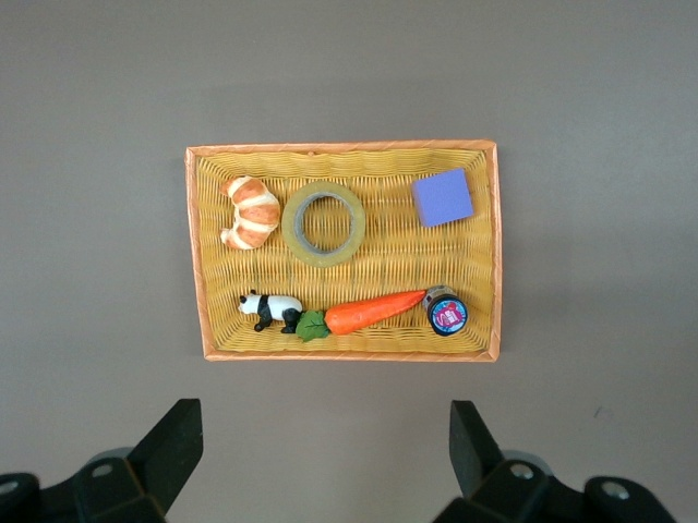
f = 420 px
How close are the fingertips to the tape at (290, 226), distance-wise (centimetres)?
Around 41.0 cm, I'd say.
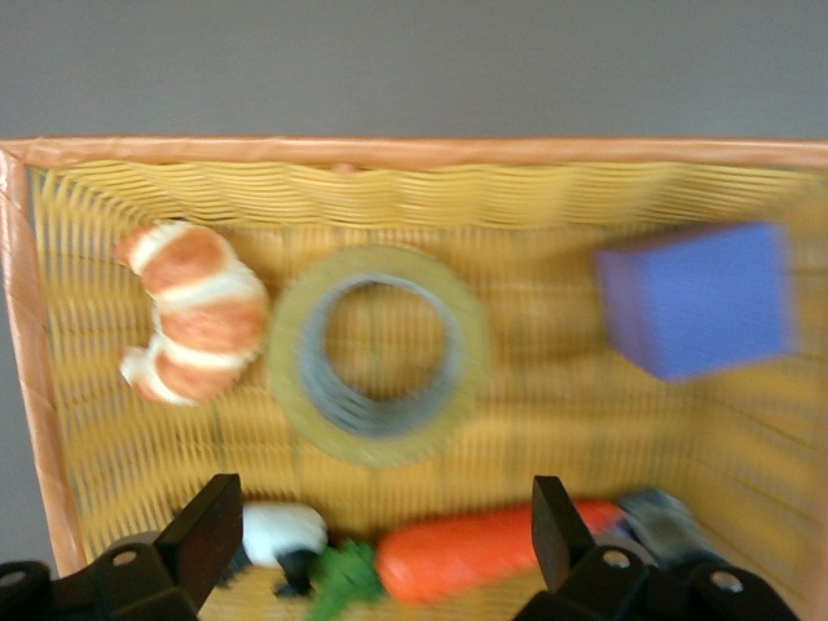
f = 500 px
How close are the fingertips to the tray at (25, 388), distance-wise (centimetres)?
Around 19.8 cm, I'd say.
